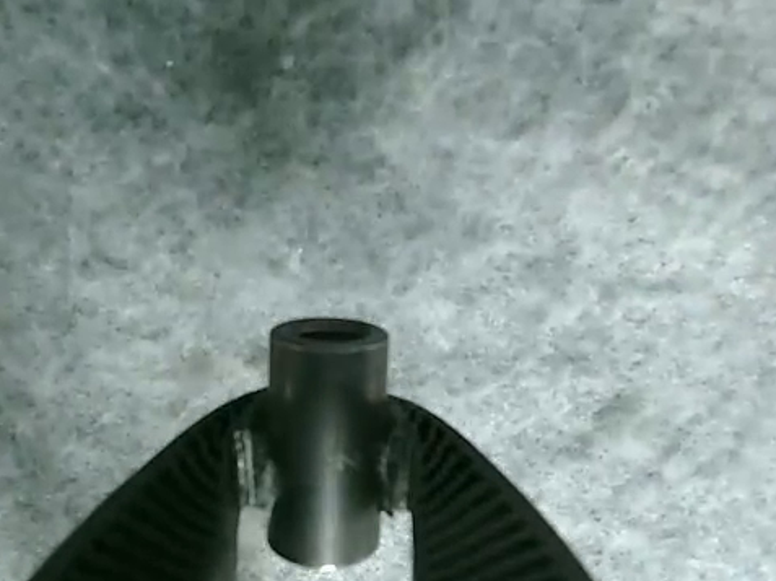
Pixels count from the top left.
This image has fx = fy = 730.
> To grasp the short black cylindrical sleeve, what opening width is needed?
approx. 1.9 centimetres
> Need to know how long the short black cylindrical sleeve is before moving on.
approx. 3.8 centimetres
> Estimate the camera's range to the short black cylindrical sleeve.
approx. 10.9 centimetres
